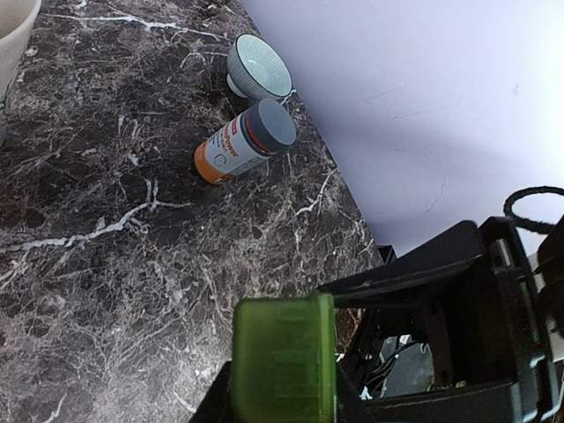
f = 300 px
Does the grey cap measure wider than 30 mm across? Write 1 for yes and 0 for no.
1

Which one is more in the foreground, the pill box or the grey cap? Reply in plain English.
The closer one is the pill box.

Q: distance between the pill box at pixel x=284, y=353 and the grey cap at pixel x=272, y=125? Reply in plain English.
I get 232 mm.

